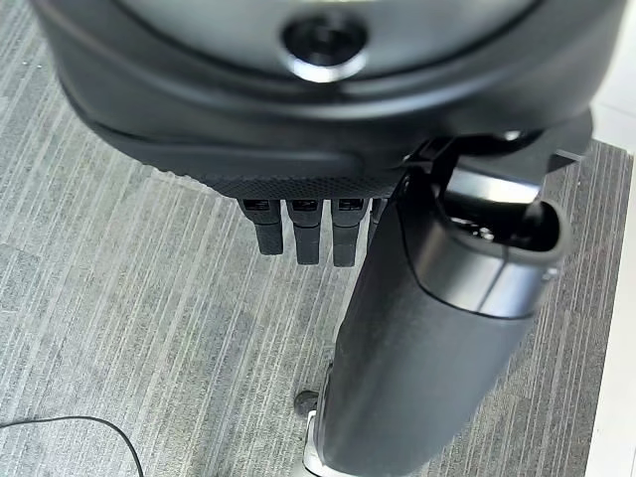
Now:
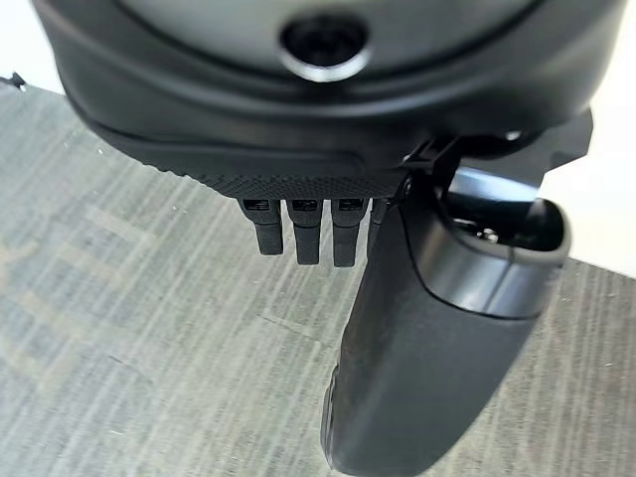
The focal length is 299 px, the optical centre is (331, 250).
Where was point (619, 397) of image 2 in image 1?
hidden
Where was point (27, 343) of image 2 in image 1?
out of view
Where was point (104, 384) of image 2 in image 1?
out of view
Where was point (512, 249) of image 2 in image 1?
on the gripper
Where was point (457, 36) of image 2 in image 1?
on the gripper
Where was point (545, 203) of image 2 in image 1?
on the gripper
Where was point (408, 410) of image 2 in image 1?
on the gripper
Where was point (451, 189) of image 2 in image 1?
on the gripper
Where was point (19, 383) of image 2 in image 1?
out of view
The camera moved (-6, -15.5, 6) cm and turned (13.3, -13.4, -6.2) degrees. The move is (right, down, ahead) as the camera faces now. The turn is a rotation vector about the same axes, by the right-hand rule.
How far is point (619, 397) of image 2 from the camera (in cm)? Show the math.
Same point in image 1: hidden, so can't triangulate
Estimated depth ≈ 52.0 cm
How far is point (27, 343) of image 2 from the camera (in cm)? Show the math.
Same point in image 1: out of view, so can't triangulate
Estimated depth ≈ 66.1 cm
